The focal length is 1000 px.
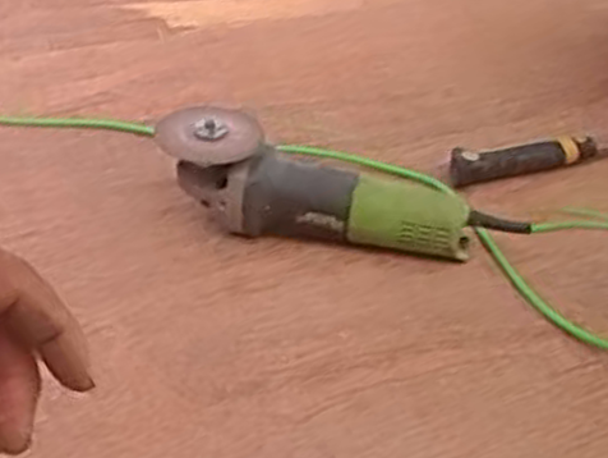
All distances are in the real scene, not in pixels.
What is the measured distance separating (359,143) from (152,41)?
317 mm

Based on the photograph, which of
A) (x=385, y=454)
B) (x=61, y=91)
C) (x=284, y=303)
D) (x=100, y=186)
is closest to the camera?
(x=385, y=454)

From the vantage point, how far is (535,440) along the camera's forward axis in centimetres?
75.2

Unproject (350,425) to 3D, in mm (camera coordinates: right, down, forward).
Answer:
(35, 146, 754)

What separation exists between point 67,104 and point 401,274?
45.0 cm

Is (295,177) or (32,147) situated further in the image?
(32,147)

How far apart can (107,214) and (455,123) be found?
1.247 feet

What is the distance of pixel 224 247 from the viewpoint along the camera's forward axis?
0.94 metres

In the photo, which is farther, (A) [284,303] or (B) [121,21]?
(B) [121,21]

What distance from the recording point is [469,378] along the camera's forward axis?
31.87 inches

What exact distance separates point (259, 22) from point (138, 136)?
1.193 ft

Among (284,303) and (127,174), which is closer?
(284,303)

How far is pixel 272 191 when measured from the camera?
2.944ft

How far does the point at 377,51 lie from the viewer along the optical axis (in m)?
1.32

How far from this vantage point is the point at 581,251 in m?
0.94

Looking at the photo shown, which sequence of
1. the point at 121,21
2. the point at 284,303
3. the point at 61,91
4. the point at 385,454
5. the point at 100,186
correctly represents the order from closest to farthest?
the point at 385,454 < the point at 284,303 < the point at 100,186 < the point at 61,91 < the point at 121,21

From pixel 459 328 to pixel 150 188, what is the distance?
0.34m

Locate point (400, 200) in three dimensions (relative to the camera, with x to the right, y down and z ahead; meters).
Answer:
(0.091, -0.027, 0.943)

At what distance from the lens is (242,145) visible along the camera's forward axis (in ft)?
2.90

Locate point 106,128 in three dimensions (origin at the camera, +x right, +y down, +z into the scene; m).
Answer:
(-0.211, -0.107, 1.068)

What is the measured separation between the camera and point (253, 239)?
3.114ft

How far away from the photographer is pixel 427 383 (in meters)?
0.79

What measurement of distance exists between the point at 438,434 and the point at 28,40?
2.510ft
